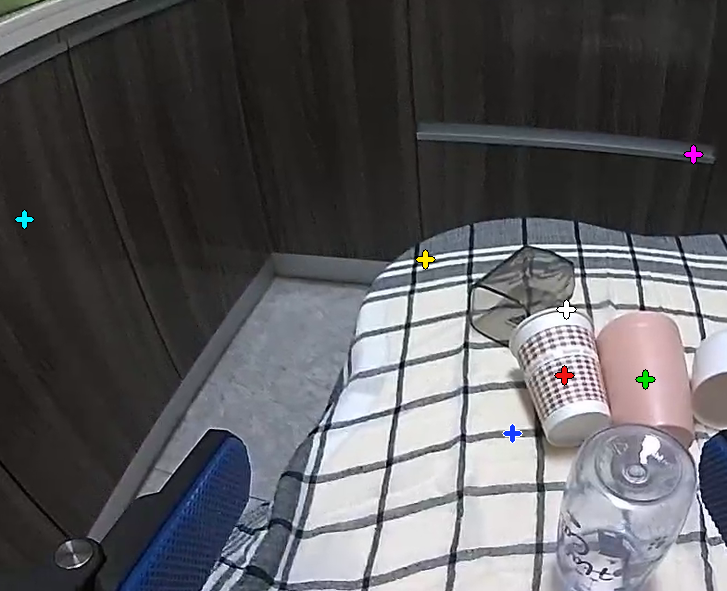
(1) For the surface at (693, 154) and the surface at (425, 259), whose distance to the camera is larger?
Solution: The surface at (693, 154)
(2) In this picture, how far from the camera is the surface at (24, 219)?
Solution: Approx. 68.8 cm
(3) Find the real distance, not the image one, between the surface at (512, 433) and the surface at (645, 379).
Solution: Approx. 11.4 cm
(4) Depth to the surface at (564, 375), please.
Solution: Approx. 40.2 cm
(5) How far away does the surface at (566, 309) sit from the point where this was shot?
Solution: Approx. 43.4 cm
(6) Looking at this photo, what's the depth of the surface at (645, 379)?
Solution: Approx. 38.1 cm
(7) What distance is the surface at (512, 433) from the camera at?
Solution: Approx. 43.2 cm
